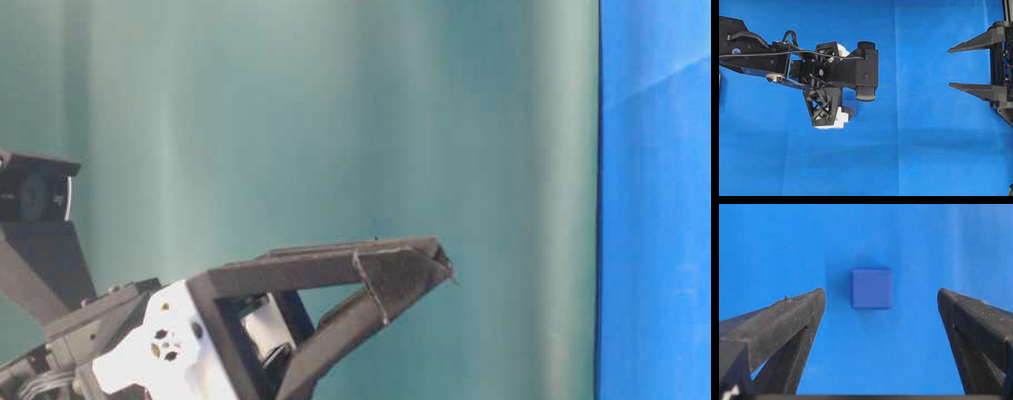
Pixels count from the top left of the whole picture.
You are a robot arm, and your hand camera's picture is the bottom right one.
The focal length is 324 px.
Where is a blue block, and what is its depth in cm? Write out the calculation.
Position in the image: (871, 288)
Endpoints: (850, 287), (892, 287)
Size in the image = 892 - 850 = 42 px
True size: about 4.0 cm
Depth = focal length * true size / size in the image = 324 * 4.0 / 42 = 30.9 cm
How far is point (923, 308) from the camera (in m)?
0.35
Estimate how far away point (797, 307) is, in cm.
13.0
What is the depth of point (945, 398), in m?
0.08
